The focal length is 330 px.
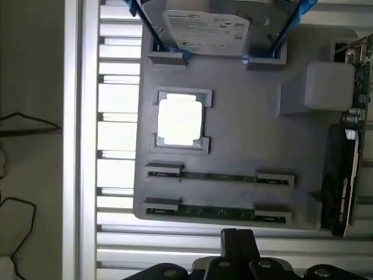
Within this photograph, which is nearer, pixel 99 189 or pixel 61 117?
pixel 99 189

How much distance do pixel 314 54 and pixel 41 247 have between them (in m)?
1.242

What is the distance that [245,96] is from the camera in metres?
0.332

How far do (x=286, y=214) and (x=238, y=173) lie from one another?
0.061 metres

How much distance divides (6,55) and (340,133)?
124.4 centimetres

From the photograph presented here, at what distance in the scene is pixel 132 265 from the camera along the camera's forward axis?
362 millimetres

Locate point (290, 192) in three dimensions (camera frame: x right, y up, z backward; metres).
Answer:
(0.105, -0.053, -0.330)

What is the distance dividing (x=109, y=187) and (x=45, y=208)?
1.009 m

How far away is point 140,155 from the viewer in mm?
346

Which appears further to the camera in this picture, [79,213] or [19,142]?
[19,142]

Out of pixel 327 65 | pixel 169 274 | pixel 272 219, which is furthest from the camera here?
pixel 272 219

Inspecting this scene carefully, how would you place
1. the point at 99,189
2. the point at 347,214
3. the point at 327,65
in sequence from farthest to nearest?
the point at 99,189
the point at 347,214
the point at 327,65

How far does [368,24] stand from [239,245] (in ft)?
0.977

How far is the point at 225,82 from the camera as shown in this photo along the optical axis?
0.333 metres

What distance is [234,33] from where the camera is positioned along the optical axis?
0.818ft

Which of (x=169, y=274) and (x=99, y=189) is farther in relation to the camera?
(x=99, y=189)

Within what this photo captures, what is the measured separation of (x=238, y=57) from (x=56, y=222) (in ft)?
3.704

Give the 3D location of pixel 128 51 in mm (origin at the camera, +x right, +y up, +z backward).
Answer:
(-59, 92, -350)

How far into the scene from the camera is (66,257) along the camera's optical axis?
365mm

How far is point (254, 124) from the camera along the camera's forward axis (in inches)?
13.09

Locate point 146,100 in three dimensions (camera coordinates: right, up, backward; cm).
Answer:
(-4.0, 3.9, -34.2)

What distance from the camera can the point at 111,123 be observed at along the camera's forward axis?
355 mm

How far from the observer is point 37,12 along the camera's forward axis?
46.89 inches
